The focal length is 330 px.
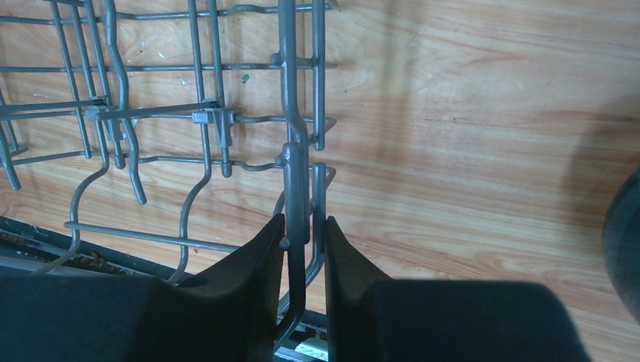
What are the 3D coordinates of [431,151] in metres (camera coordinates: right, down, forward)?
(0.064, -0.015, 0.182)

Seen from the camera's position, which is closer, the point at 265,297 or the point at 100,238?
the point at 265,297

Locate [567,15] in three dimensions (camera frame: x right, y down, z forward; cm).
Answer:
(11.5, -7.5, 14.8)

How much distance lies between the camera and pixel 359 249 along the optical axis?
8.34 inches

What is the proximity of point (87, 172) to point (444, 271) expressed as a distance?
26.9cm

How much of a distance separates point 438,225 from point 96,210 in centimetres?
25.9

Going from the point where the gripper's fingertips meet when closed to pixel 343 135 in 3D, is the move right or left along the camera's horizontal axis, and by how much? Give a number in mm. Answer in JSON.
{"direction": "right", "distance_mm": 21}

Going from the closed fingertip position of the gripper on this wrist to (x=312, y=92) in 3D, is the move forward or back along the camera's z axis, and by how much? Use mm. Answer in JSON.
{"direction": "forward", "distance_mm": 38}

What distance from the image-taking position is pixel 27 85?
9.30 inches

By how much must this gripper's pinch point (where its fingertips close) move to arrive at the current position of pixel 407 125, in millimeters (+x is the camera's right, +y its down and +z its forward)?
(56, -49, 31)

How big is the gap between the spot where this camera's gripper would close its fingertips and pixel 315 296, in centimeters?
10.7

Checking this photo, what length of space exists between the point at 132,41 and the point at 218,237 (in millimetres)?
142

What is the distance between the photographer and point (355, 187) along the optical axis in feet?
0.654

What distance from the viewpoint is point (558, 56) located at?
0.504 ft

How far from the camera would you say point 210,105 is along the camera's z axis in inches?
7.88

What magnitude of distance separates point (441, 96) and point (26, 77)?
0.940ft

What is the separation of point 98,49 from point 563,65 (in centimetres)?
27.0

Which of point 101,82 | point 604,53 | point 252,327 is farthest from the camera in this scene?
point 101,82

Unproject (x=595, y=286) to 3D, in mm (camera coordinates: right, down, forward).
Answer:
(158, 61, 182)

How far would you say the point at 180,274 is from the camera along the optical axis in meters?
0.254

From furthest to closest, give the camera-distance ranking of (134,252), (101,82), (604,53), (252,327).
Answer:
(134,252) > (101,82) > (604,53) > (252,327)

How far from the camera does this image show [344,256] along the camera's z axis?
0.094 m

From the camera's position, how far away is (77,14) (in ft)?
0.676

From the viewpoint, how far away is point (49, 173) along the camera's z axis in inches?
10.19

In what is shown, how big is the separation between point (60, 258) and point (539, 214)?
368 millimetres

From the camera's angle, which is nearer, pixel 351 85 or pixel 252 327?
pixel 252 327

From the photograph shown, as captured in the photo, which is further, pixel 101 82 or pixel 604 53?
pixel 101 82
